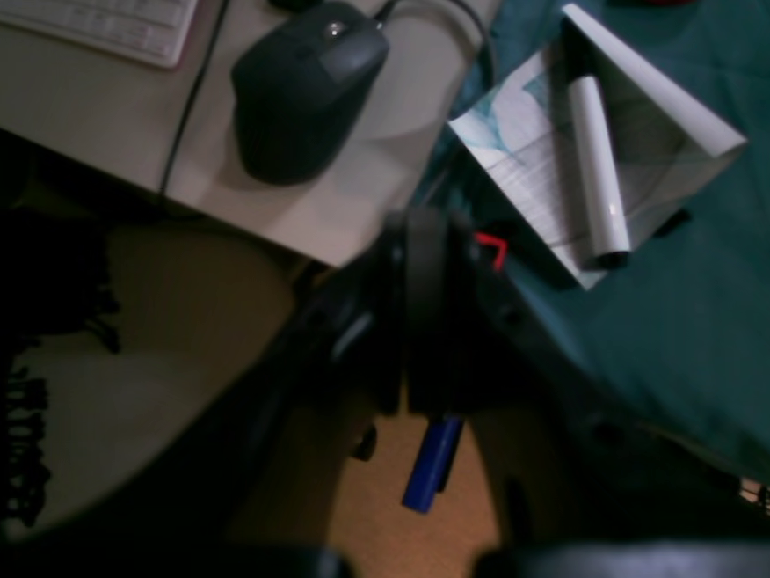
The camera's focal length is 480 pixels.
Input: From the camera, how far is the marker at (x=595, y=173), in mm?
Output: The camera sees the marker at (x=595, y=173) at a depth of 244mm.
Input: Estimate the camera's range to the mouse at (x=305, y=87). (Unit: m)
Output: From the viewpoint of this photo, the mouse at (x=305, y=87) is 0.265m away.
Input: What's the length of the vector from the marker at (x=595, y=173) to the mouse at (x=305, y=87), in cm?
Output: The direct distance between the marker at (x=595, y=173) and the mouse at (x=305, y=87) works out to 16.4cm.
